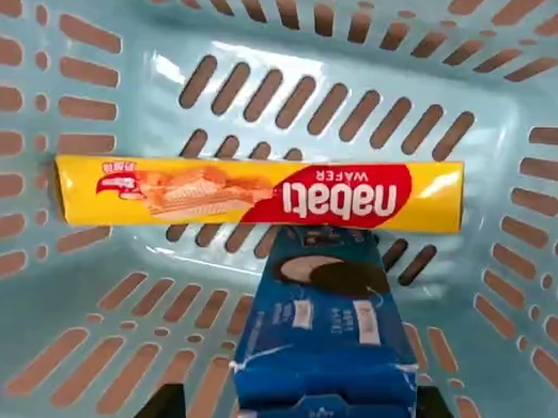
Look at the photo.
Q1. If a depth map placed the blue cardboard cookie pack at the distance where the red logo really is, would the mapped distance for the blue cardboard cookie pack be too high or too low?
[A] too low
[B] too high
A1. B

Q2. Printing this photo line by line beginning at the top, would the red logo start printing later than the blue cardboard cookie pack?
[A] no
[B] yes
A2. A

